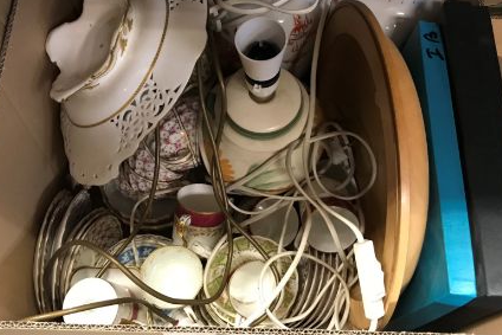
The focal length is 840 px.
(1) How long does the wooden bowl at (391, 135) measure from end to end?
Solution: 36 centimetres
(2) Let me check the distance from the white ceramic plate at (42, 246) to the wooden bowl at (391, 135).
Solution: 45 centimetres
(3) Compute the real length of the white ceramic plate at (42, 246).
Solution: 14 centimetres
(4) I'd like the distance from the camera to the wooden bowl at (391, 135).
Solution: 93 centimetres
